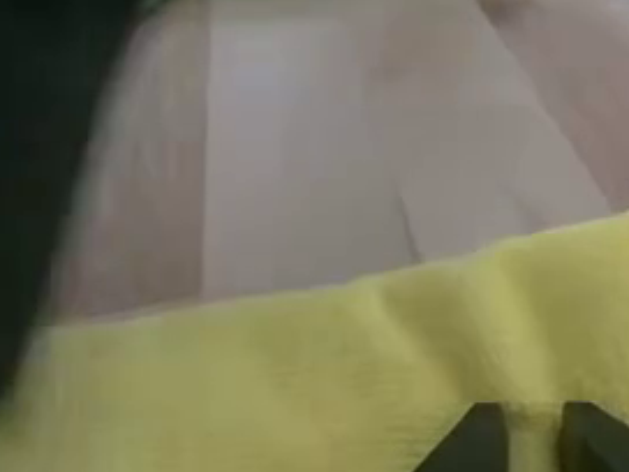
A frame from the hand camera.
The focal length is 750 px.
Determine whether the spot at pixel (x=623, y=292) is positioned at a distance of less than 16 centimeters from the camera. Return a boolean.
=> true
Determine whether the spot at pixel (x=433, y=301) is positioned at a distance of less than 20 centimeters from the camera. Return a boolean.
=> true
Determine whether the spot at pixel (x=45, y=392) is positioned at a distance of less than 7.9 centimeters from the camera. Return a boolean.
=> false
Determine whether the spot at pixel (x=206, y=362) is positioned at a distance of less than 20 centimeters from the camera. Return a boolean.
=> true
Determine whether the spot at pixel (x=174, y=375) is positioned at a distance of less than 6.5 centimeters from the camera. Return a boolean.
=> false
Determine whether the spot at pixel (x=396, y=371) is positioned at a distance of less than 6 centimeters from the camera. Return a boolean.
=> false
